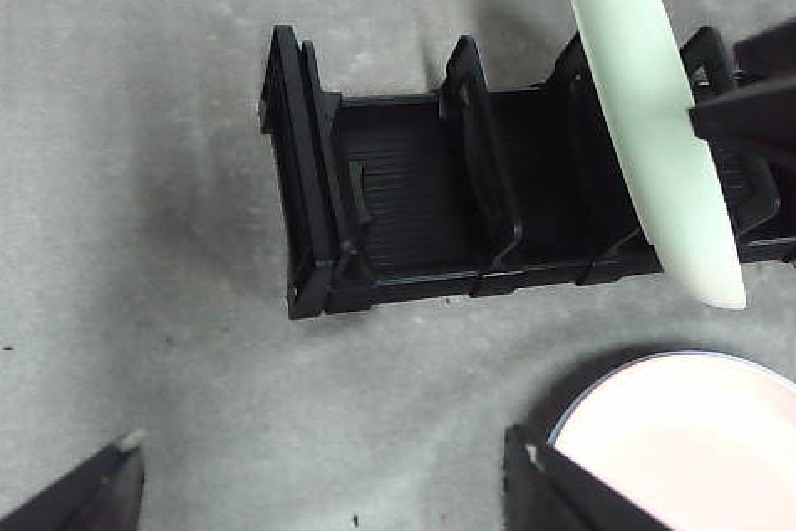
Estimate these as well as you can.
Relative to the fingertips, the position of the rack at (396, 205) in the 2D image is higher.
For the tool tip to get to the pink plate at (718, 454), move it 204 millimeters to the right, 160 millimeters down and 236 millimeters forward.
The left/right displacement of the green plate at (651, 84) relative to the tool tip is 118 millimeters to the right.
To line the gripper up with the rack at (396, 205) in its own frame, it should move 37 millimeters to the right and 40 millimeters down.
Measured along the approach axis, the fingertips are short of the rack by 294 millimeters.
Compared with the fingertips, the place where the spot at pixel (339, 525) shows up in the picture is lower.
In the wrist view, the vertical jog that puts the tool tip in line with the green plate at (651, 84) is 37 millimeters up.
